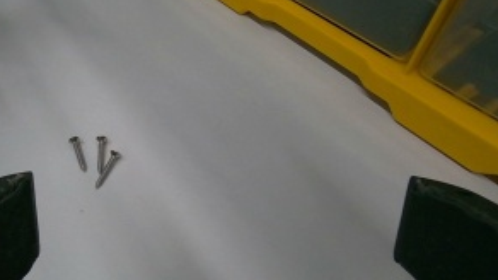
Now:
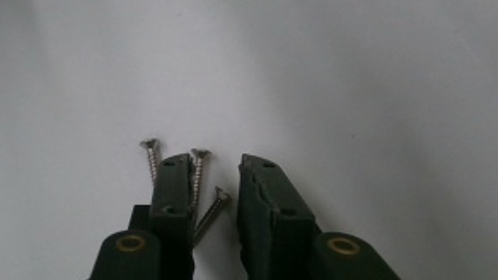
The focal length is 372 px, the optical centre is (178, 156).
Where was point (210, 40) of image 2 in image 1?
[106, 89]
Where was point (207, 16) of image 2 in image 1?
[103, 79]
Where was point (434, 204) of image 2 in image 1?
[221, 134]
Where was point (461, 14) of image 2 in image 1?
[222, 59]
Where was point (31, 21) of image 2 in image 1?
[2, 98]
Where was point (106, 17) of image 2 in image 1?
[47, 89]
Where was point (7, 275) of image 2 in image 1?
hidden
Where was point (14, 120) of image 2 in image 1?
out of view
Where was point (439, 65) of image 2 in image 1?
[215, 80]
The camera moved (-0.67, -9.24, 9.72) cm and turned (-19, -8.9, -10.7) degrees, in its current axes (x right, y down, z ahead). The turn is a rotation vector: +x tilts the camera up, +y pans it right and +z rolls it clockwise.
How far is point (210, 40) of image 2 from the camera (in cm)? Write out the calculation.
Same point in image 1: (106, 89)
Lens distortion: small
Without the rotation = (106, 89) rotated by (19, 8.9, 10.7) degrees = (187, -58)
Parallax in y = -58 − 40 = -98 px
Pixels from centre = -58 − 156 = -214 px
Depth = (focal length × move down − pixels from centre × move ahead) / parallax = (372 × (-9.24) − (-214) × 9.72) / (-98) = (-3437.28 − (-2080.08)) / (-98) = -1357.2 / (-98) = 13.8 cm
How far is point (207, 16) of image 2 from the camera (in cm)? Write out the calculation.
Same point in image 1: (103, 79)
Lens distortion: small
Without the rotation = (103, 79) rotated by (19, 8.9, 10.7) degrees = (186, -71)
Parallax in y = -71 − 16 = -87 px
Pixels from centre = -71 − 156 = -227 px
Depth = (focal length × move down − pixels from centre × move ahead) / parallax = (372 × (-9.24) − (-227) × 9.72) / (-87) = (-3437.28 − (-2206.44)) / (-87) = -1230.84 / (-87) = 14.1 cm
